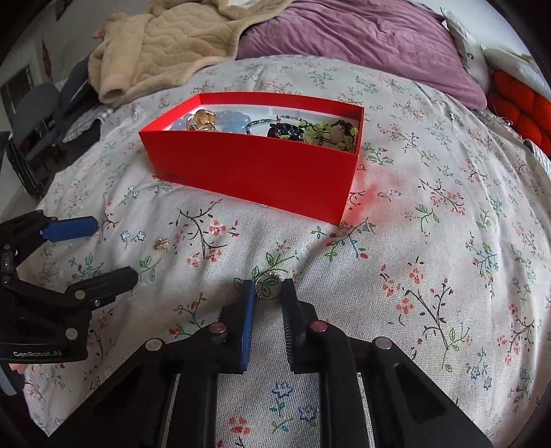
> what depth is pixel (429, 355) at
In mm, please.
83
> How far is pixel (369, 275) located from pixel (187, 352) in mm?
109
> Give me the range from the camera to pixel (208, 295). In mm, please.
122
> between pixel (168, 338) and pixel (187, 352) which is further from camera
pixel (168, 338)
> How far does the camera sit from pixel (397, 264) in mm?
121
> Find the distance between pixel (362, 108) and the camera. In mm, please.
155
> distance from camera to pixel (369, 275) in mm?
120
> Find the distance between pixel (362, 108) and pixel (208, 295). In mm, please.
198
